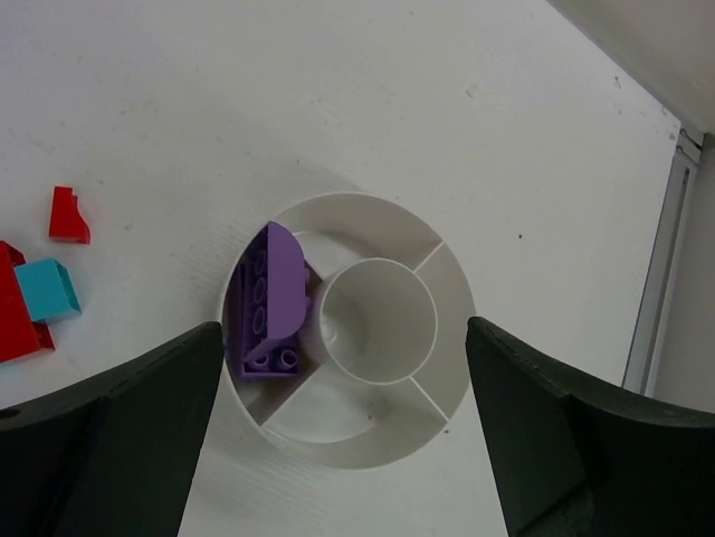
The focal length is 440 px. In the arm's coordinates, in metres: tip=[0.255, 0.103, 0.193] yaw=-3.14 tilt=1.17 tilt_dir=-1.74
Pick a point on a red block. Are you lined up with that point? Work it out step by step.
Red block: pixel (68, 226)
Where the gripper would land if it went straight down: (288, 350)
Error right in the image ≈ -0.122 m
Error up in the image ≈ 0.075 m
Image right, in the arm's axes = (cos(yaw), sin(yaw)) = (cos(-3.14), sin(-3.14)) = (-1.000, -0.002)
Image up, in the arm's axes = (-sin(yaw), cos(yaw)) = (0.002, -1.000)
Move = error right × image right + error up × image up = -0.122 × (-1.000, -0.002) + 0.075 × (0.002, -1.000) = (0.122, -0.075) m
New position = tip + move = (0.255, 0.103) + (0.122, -0.075) = (0.377, 0.028) m
Distance to move = √(0.122² + (-0.075)²) = 0.143 m
Lined up (within 0.02 m)? 0.143 ≥ 0.02, so no
